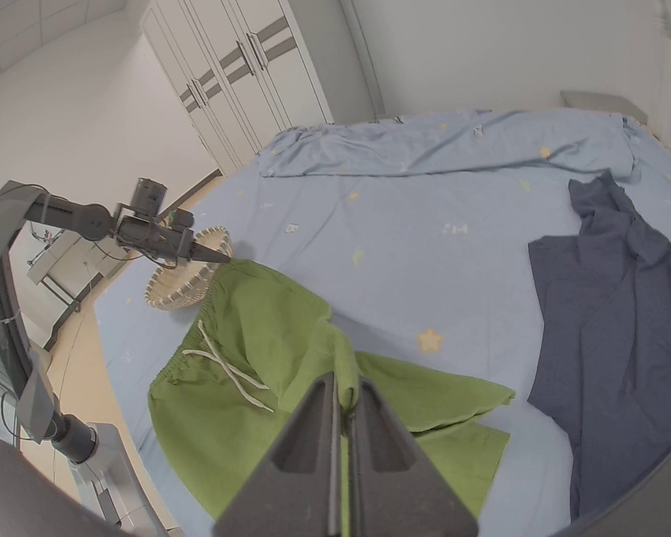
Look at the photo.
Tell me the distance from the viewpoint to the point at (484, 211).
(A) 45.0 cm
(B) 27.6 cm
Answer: (A)
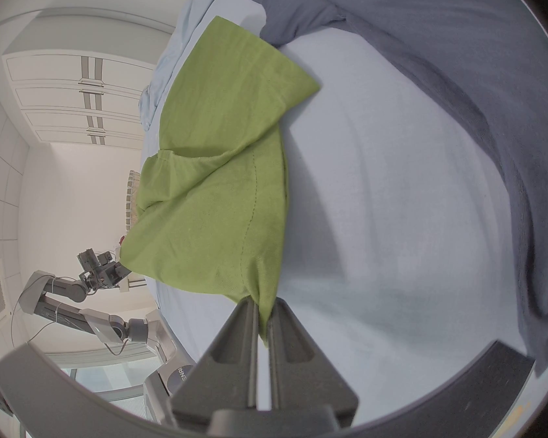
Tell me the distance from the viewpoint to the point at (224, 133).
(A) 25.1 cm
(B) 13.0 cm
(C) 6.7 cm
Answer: (B)
